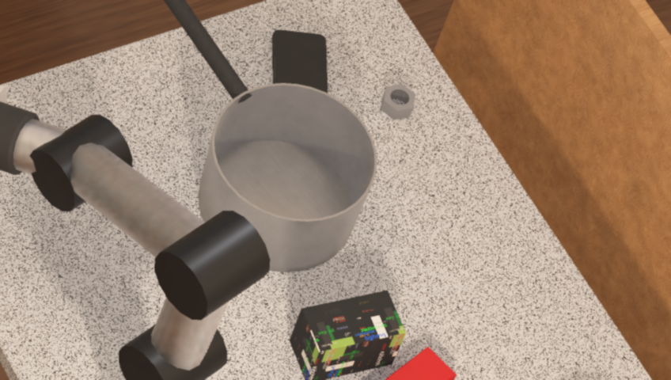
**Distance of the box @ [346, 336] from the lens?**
3.05 m

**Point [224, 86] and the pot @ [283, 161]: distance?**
0.14 m

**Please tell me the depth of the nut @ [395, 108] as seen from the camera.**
3.32 m

